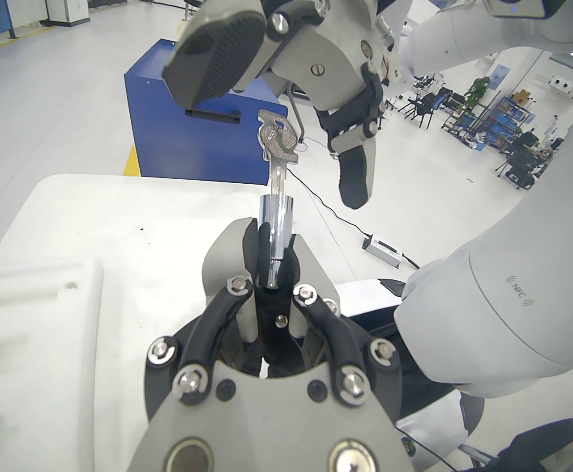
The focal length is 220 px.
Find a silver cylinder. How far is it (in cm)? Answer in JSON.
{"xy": [275, 210], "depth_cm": 11.3}
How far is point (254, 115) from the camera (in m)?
0.580
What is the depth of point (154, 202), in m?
0.508
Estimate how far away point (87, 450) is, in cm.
20.5
